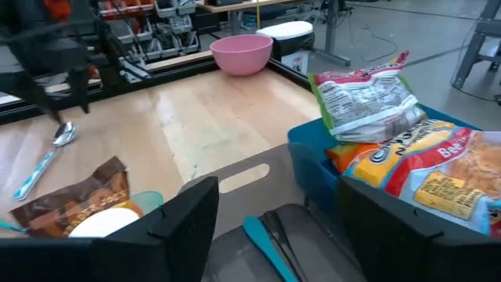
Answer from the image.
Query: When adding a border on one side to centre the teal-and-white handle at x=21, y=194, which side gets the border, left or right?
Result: left
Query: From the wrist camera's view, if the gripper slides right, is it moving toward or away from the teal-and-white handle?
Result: away from
